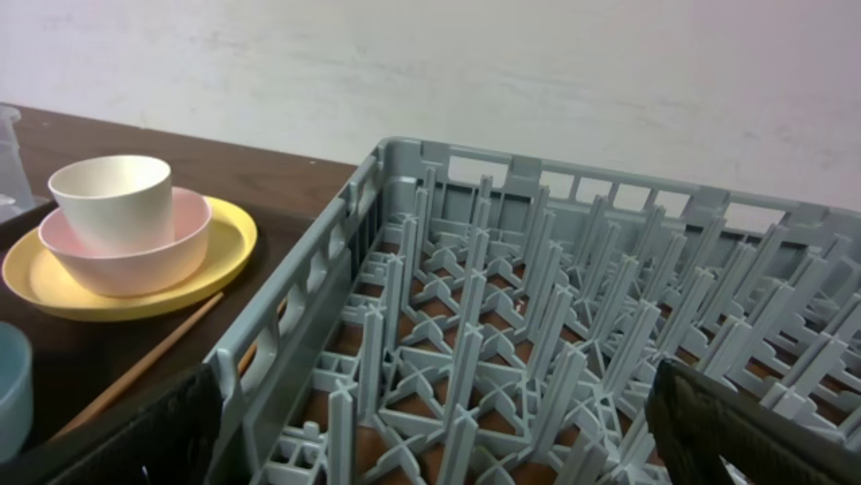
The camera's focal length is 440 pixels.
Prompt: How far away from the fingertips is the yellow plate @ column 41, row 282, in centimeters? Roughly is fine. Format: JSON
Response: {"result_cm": 39}

